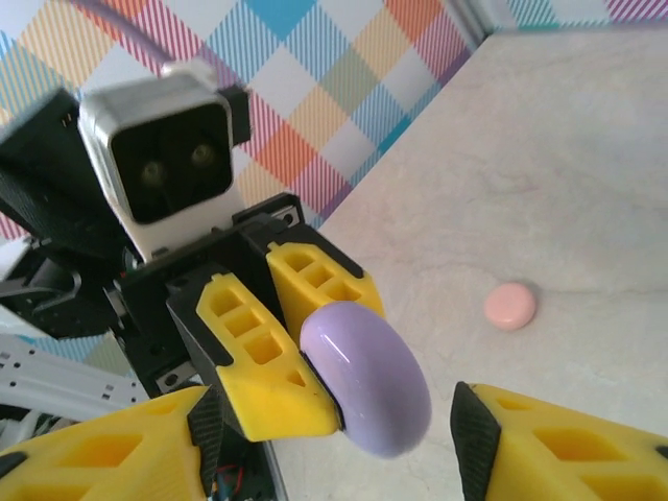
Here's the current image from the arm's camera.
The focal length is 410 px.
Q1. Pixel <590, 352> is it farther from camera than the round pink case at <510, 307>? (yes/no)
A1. No.

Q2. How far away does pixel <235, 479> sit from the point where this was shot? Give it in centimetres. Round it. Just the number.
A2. 53

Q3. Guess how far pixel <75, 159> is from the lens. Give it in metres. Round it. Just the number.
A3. 0.21

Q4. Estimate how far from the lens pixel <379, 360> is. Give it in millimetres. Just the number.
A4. 111

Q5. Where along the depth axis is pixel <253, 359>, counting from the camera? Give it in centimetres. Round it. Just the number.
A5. 13

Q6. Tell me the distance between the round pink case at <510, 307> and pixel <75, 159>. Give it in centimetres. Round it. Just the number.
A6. 38

